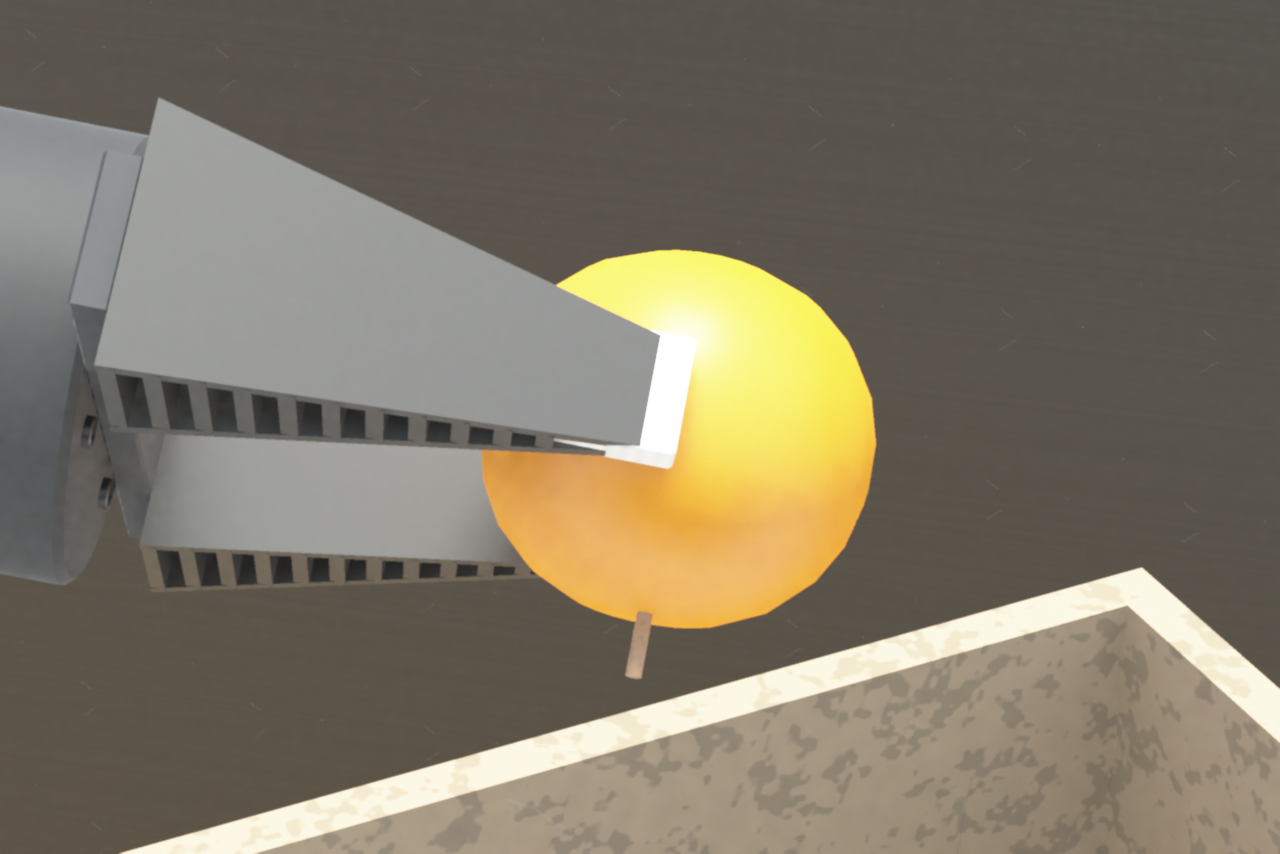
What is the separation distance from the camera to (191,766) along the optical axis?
3.235 feet

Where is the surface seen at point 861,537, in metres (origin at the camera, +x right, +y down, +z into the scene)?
(0.058, 0.029, 0.902)

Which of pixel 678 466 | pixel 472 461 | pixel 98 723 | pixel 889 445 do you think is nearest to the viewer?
pixel 678 466

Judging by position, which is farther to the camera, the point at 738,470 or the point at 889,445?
the point at 889,445

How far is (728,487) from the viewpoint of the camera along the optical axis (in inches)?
20.25

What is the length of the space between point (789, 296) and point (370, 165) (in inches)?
14.13

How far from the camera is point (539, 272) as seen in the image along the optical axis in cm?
88.1

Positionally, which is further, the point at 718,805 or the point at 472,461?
the point at 472,461

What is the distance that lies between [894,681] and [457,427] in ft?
0.394

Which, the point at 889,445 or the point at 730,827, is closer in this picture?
the point at 730,827

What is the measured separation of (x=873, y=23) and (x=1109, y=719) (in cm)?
43.5

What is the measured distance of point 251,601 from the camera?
37.48 inches

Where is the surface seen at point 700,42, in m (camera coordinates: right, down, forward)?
(0.015, -0.094, 0.840)

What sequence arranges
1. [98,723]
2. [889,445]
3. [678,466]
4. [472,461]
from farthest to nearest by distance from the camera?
[98,723], [889,445], [472,461], [678,466]

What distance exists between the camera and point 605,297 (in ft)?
1.722

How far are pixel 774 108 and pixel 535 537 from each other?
0.334 m

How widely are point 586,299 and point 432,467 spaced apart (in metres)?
0.060

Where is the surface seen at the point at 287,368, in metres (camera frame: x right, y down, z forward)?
(-0.050, -0.008, 0.484)

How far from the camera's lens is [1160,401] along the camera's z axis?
86.5 cm

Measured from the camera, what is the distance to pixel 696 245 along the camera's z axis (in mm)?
868

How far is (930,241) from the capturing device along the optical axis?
855 mm

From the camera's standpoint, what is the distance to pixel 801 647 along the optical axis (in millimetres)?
924

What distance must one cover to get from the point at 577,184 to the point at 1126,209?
0.451 ft
